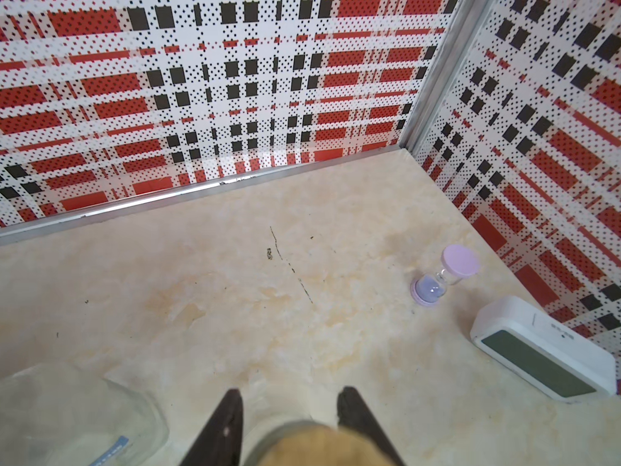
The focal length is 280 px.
The approach depth from the fingertips to the blue label near <122, 441> is about 63 millimeters.
In the gripper's frame, the blue label near <122, 441>'s up/down displacement from the approach line is 130 millimeters down.
To grasp the blue label near <122, 441>, the jaws have to slide left.
